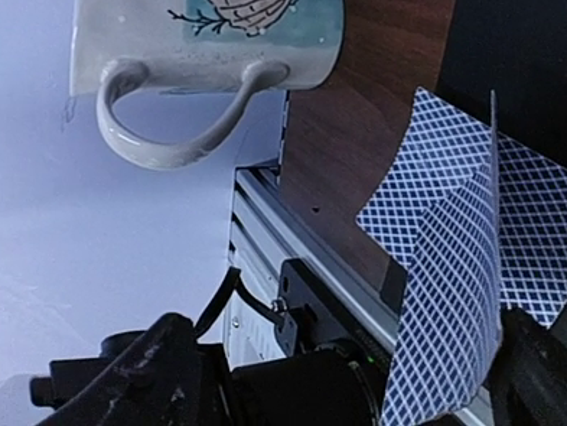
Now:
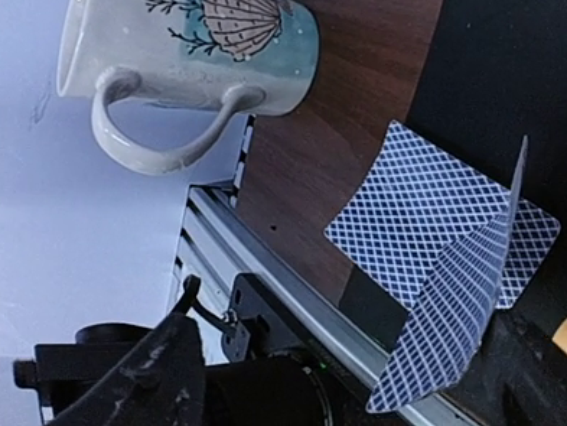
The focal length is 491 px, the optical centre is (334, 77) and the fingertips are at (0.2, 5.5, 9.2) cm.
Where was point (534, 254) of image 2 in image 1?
out of view
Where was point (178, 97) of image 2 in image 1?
[194, 82]
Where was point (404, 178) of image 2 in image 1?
[438, 153]
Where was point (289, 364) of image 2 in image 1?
[332, 359]
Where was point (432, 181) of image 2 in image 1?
[467, 155]
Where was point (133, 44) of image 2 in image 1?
[132, 32]
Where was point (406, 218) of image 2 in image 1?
[442, 200]
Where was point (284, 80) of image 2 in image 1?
[309, 50]
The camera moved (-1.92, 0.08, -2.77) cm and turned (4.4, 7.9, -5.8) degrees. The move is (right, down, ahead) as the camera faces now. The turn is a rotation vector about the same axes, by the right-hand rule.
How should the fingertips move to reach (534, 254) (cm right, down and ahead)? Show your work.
Match in image 1: out of view, so can't triangulate
Estimated depth: about 15.3 cm
Right of the camera: about 6.9 cm
Down from the camera: about 6.1 cm
From the fingertips = (right, down, depth) - fingertips = (6.9, 6.1, 15.3) - (0.2, 5.5, 9.2) = (6.7, 0.6, 6.1) cm
Would the fingertips close on that exact spot? no
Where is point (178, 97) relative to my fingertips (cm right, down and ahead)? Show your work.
Match in image 1: (194, 82)
Lens distortion: small
With the camera's turn undone = (194, 82) rotated by (-4.4, -7.9, 5.8) degrees = (115, 103)
Shift in x = 115 - 178 = -63 px
Pixels from centre = 115 - 334 = -219 px
Depth = (focal length * move right - pixels from centre * move ahead) / shift = (491 * (-1.92) - (-219) * (-2.77)) / (-63) = (-942.72 - 606.63) / (-63) = -1549.35 / (-63) = 24.6 cm
Right of the camera: about -8.1 cm
Down from the camera: about 1.0 cm
From the fingertips = (right, down, depth) - fingertips = (-8.1, 1.0, 24.6) - (0.2, 5.5, 9.2) = (-8.3, -4.5, 15.4) cm
Would the fingertips close on that exact spot? no
